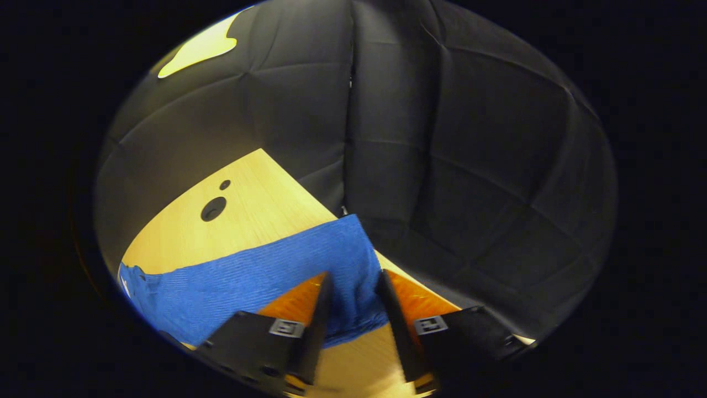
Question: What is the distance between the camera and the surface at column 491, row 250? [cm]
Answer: 44.2 centimetres

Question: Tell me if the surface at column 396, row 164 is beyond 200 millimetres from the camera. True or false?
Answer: true

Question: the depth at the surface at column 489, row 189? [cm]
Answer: 36.3 centimetres

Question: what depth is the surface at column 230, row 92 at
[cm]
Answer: 21.6 centimetres

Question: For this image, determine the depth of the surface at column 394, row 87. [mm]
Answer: 353 millimetres

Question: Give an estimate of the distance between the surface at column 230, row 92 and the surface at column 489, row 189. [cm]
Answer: 65.2 centimetres

